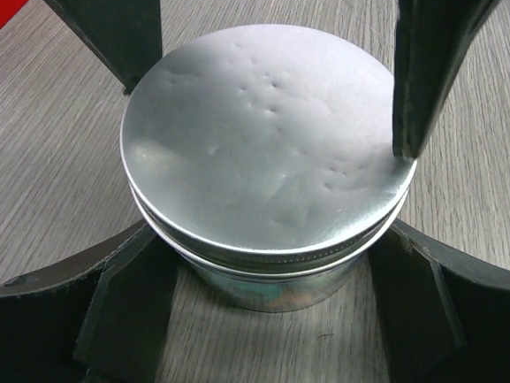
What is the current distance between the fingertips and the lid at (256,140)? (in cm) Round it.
6 centimetres.
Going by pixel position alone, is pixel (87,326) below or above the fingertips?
Below.
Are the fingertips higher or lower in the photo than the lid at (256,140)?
Lower.
